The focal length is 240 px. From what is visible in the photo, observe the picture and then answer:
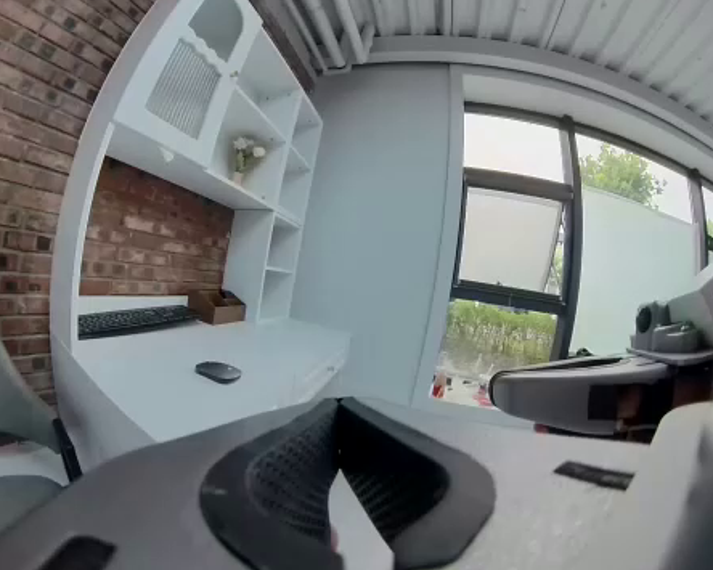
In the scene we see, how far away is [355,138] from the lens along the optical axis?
4.978 feet

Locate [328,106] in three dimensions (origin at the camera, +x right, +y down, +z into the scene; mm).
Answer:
(-188, -1334, 1562)

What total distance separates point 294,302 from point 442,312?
0.920 m

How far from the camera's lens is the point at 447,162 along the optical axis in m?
1.433

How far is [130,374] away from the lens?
1.123 feet

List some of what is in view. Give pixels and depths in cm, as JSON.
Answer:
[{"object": "mouse", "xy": [215, 373], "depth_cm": 43.7}]

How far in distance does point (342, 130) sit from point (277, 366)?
1.604 metres

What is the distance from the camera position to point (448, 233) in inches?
55.88

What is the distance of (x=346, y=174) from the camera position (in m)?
1.513

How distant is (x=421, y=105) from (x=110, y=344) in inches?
80.96

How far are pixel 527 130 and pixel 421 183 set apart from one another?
125.4 centimetres

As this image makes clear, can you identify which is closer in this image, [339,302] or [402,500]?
[402,500]

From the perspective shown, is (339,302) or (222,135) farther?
(339,302)

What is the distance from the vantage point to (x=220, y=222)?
106.7 centimetres

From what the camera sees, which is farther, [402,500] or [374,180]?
[374,180]

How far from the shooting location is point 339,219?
1.509 metres

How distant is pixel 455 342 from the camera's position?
67.41 inches

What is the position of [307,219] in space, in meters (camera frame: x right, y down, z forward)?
(-0.317, -0.434, 1.536)
